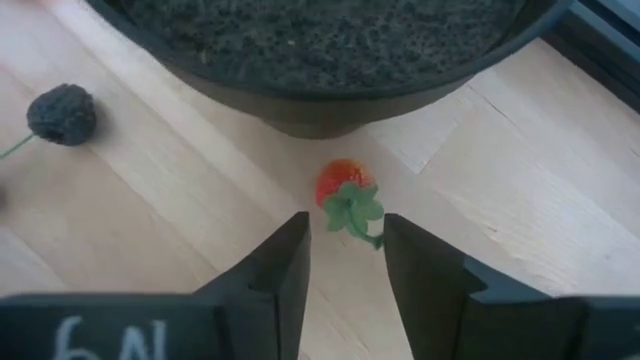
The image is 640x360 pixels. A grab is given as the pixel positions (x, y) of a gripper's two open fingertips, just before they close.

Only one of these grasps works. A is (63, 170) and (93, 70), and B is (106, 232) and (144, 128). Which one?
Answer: A

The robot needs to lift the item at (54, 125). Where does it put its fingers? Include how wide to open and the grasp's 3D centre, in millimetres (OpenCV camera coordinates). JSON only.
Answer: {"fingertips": [[22, 103], [132, 138]], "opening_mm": 55, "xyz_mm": [-112, -28, 149]}

